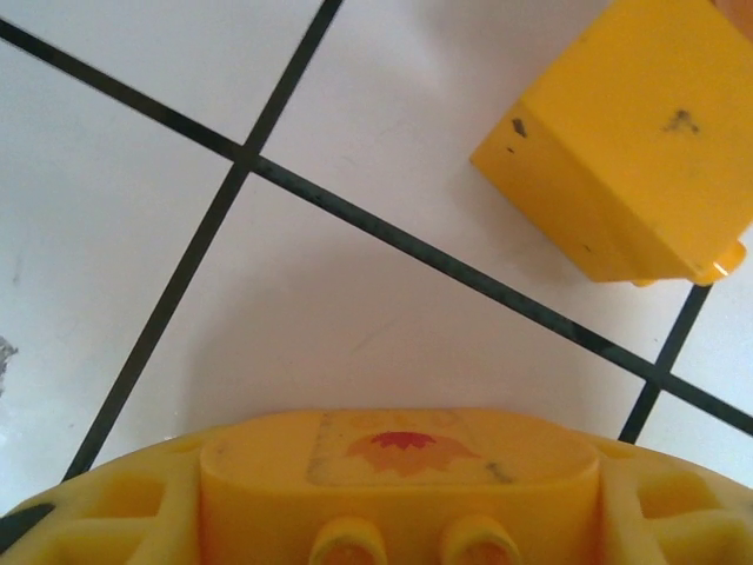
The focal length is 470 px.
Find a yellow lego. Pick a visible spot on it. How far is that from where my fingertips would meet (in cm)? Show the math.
Where the fingertips would meet: pixel (381, 454), depth ~ 9.4 cm
Yellow lego: pixel (624, 155), depth ~ 6.9 cm
Forward = object depth - fingertip depth = 6.9 - 9.4 = -2.5 cm
Right of the fingertips ~ 3.6 cm
Down from the fingertips ~ -5.3 cm
Distance = sqrt(forward**2 + right**2 + down**2) = sqrt((-2.5)**2 + 3.6**2 + (-5.3)**2) = 6.9 cm
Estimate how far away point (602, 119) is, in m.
0.069
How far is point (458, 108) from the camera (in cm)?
9.9
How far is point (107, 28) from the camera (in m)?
0.097
